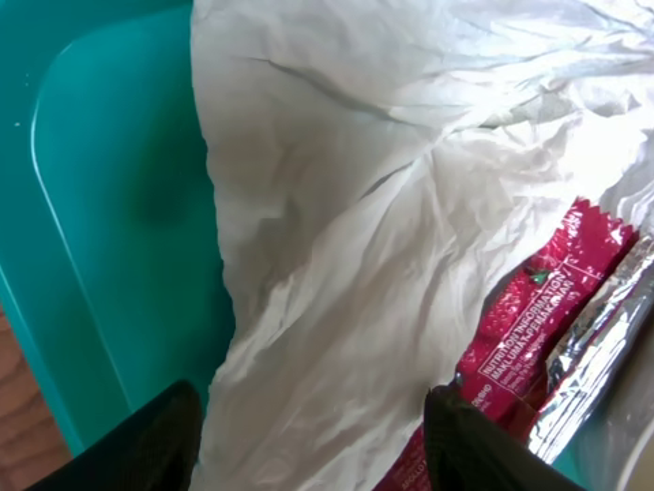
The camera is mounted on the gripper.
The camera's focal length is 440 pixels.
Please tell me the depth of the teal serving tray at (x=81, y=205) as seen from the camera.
0.128 metres.

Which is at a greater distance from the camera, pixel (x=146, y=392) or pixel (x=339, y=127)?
Pixel (x=146, y=392).

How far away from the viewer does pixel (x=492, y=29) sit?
0.097 metres.

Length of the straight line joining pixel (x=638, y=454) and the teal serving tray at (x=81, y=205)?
0.150 metres.

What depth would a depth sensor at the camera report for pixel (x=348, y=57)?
0.102 metres.

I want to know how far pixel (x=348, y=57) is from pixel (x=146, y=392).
0.123 metres.

